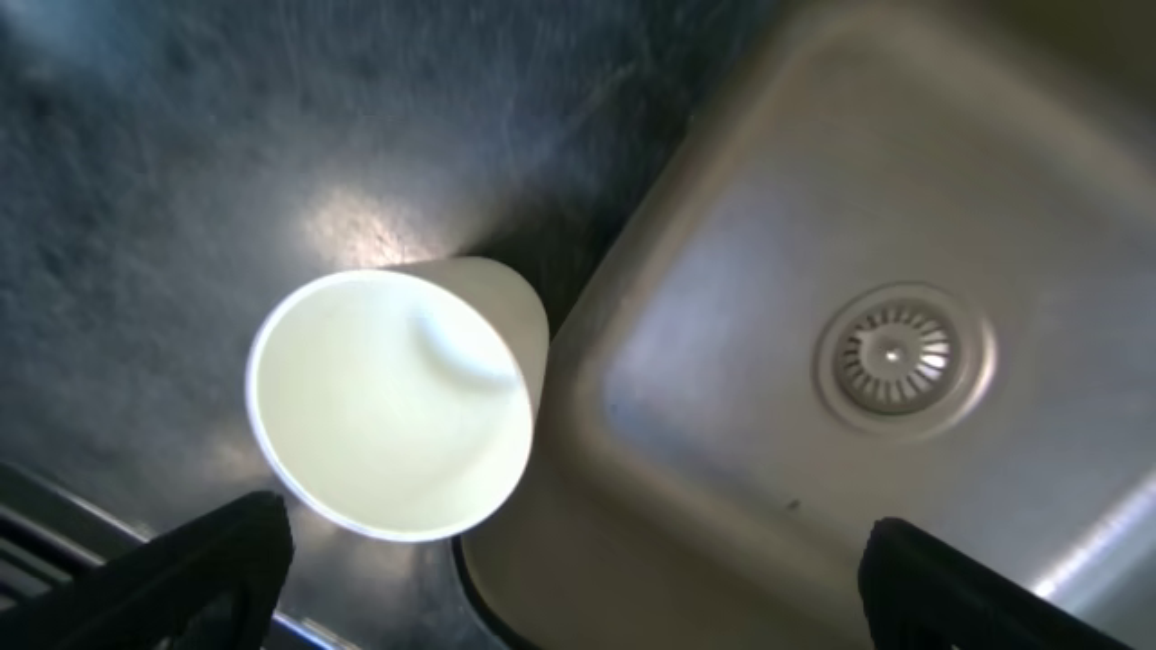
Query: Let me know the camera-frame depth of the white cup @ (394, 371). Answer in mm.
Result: ~214 millimetres
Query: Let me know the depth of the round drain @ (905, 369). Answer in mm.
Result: ~386 millimetres
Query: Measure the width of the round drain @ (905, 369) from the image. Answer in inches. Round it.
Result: ~4 inches
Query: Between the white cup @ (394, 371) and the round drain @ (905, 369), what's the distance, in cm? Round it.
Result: ~33 centimetres
